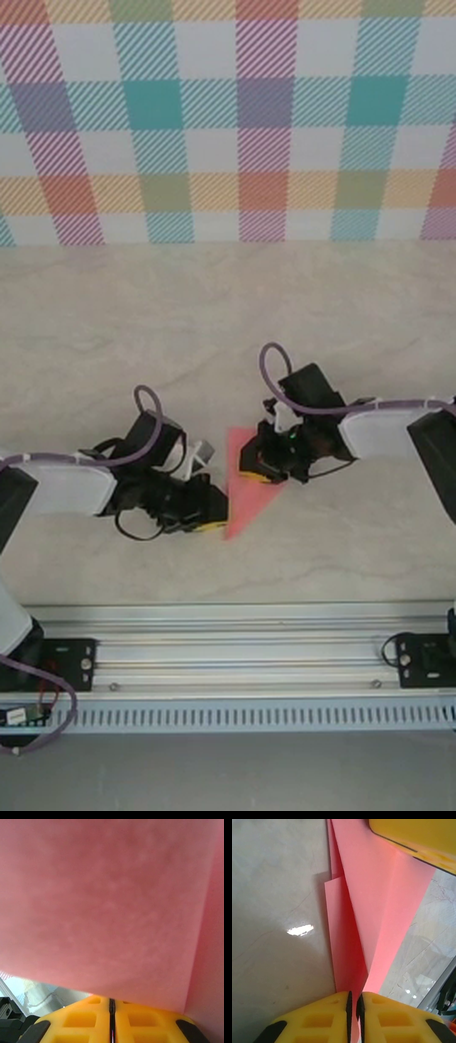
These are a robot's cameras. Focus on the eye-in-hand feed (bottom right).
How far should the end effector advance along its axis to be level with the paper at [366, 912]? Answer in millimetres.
The paper at [366, 912] is 17 mm ahead.
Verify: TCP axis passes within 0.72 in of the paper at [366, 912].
no
